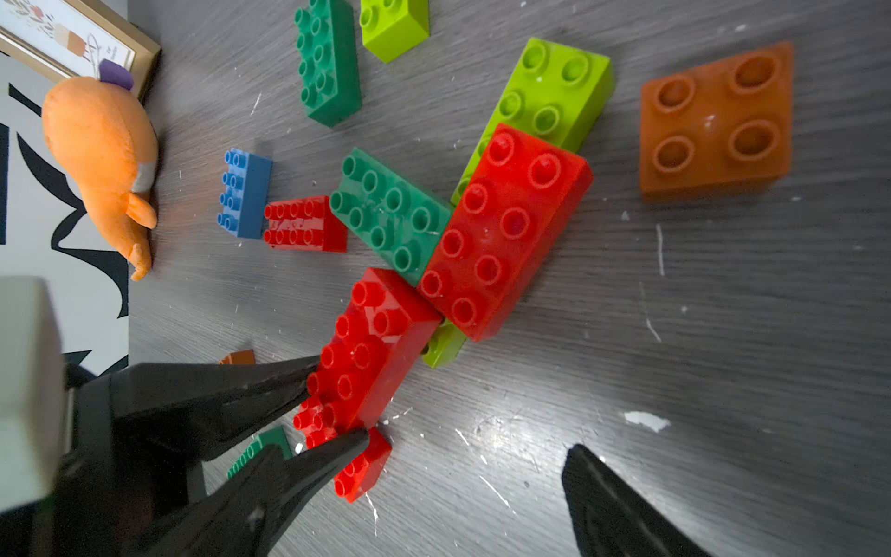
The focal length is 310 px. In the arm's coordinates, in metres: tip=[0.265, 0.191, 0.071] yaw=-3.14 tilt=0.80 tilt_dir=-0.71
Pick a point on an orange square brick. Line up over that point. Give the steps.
Orange square brick: at (716, 113)
Going straight down, the gripper lands at: (511, 403)
Offset right in the image ≈ 0.068 m
Offset up in the image ≈ 0.096 m
Image right, in the arm's axes = (cos(yaw), sin(yaw)) = (cos(-3.14), sin(-3.14)) = (-1.000, -0.002)
Image up, in the arm's axes = (-sin(yaw), cos(yaw)) = (0.002, -1.000)
Move = offset right * image right + offset up * image up = 0.068 * (-1.000, -0.002) + 0.096 * (0.002, -1.000) = (-0.068, -0.096) m
New position = tip + move = (0.265, 0.191) + (-0.068, -0.096) = (0.197, 0.095) m
Length of the move = sqrt((-0.068)^2 + (-0.096)^2) = 0.118 m
Lined up already (within 0.02 m)? 0.118 >= 0.02, so no
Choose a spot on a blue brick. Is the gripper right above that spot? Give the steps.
Blue brick: at (246, 180)
Going straight down, the gripper lands at: (511, 403)
Offset right in the image ≈ -0.214 m
Offset up in the image ≈ 0.128 m
Image right, in the arm's axes = (cos(yaw), sin(yaw)) = (cos(-3.14), sin(-3.14)) = (-1.000, -0.002)
Image up, in the arm's axes = (-sin(yaw), cos(yaw)) = (0.002, -1.000)
Move = offset right * image right + offset up * image up = -0.214 * (-1.000, -0.002) + 0.128 * (0.002, -1.000) = (0.214, -0.128) m
New position = tip + move = (0.265, 0.191) + (0.214, -0.128) = (0.479, 0.063) m
Length of the move = sqrt(0.214^2 + (-0.128)^2) = 0.249 m
Lined up (within 0.02 m)? 0.249 >= 0.02, so no
